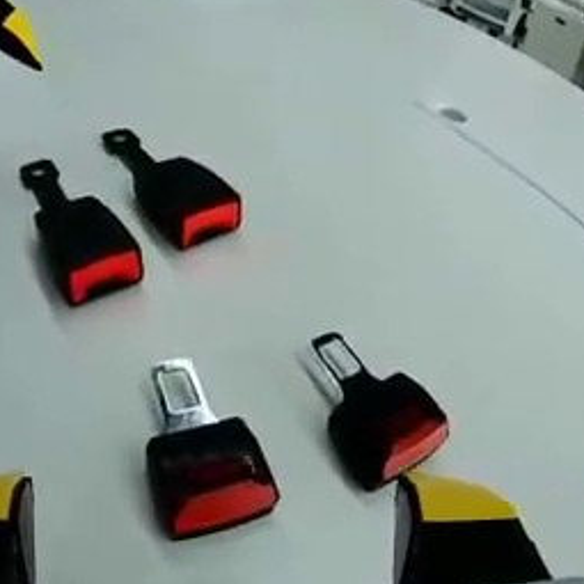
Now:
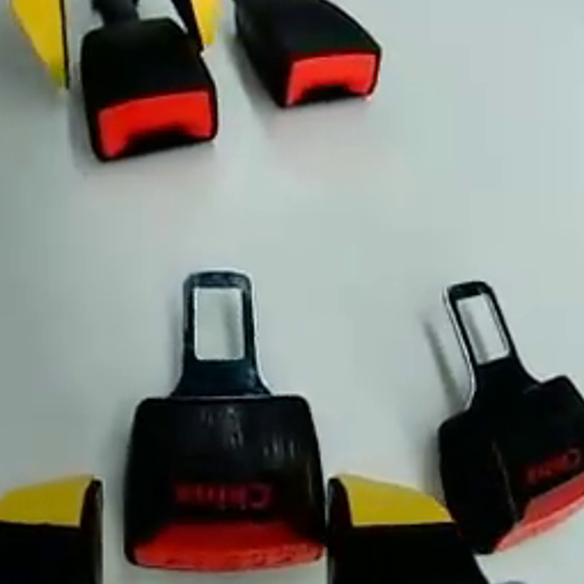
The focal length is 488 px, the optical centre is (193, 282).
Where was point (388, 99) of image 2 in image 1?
[251, 224]
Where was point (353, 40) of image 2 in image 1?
[220, 193]
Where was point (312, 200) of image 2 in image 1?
[213, 306]
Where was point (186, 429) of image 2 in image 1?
[179, 451]
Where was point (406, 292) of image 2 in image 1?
[287, 348]
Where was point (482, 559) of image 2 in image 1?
[384, 493]
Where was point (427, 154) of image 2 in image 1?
[284, 257]
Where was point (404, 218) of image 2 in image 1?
[275, 304]
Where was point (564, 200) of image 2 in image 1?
[390, 261]
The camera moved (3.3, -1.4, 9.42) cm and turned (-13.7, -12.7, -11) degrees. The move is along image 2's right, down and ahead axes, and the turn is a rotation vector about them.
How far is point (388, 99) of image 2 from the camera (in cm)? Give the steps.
Same point in image 1: (251, 224)
Lens distortion: too large to triangulate
Depth ~ 21.9 cm
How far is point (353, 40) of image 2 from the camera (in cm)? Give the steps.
Same point in image 1: (220, 193)
Lens distortion: too large to triangulate
Depth ~ 19.2 cm
